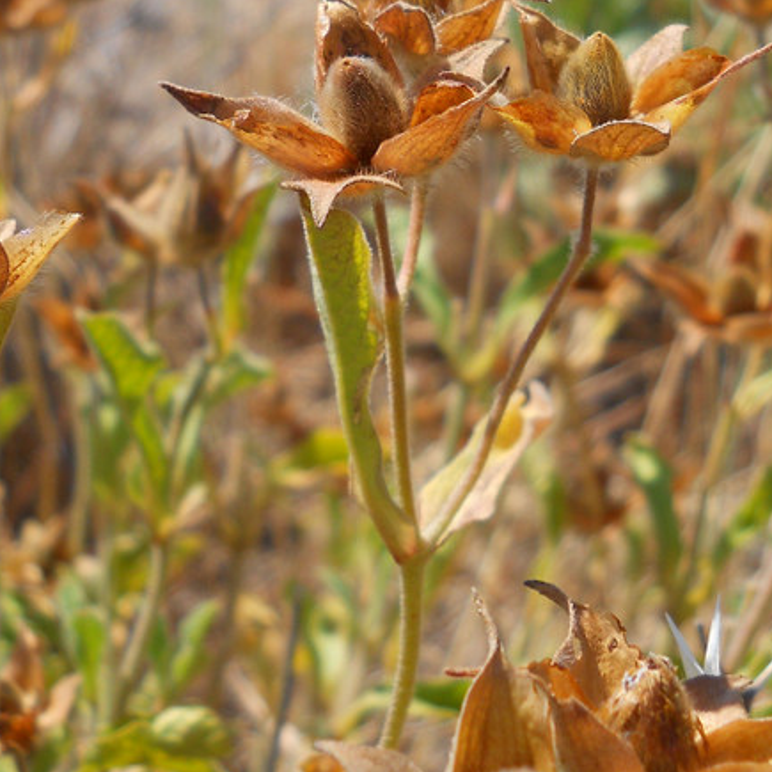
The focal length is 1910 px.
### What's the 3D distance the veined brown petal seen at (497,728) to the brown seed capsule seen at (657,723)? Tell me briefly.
Straight line: 0.4 inches.

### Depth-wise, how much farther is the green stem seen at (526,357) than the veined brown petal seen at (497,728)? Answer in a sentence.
It's 0.8 inches farther away.

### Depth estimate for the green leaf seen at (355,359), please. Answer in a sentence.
It's 5.8 inches away.

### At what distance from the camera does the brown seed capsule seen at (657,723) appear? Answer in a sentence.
It's about 5.0 inches away.

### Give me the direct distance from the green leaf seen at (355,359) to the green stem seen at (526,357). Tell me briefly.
About 0.5 inches, straight-line.

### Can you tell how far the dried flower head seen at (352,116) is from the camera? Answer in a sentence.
I'd estimate 5.6 inches.

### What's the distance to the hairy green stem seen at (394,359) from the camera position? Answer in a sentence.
Its depth is about 5.8 inches.

